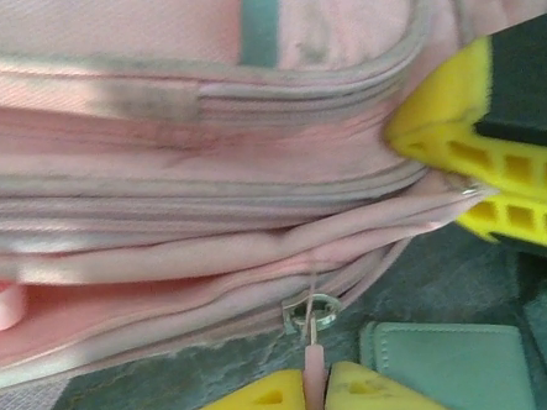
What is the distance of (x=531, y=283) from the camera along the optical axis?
0.23m

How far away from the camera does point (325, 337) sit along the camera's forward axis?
0.19m

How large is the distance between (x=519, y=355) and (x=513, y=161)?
119 mm

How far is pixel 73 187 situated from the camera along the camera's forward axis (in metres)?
0.12

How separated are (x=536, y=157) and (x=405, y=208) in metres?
0.04

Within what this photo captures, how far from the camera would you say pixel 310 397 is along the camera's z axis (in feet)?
0.25

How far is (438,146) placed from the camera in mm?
128

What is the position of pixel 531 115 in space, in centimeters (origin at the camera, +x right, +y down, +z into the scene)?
(5.9, -2.1, 10.7)

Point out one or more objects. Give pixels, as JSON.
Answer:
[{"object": "metal slider", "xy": [317, 311]}]

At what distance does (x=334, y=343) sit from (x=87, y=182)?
0.12 meters

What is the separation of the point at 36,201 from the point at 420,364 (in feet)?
0.48

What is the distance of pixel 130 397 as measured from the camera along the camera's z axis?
0.540 ft

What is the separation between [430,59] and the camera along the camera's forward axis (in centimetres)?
16.1

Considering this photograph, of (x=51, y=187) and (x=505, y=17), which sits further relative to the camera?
(x=505, y=17)

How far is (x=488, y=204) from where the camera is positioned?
0.14m

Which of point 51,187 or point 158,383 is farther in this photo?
point 158,383

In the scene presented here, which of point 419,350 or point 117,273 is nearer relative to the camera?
point 117,273

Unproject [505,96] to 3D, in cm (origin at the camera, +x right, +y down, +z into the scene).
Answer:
(5.7, -2.6, 11.4)
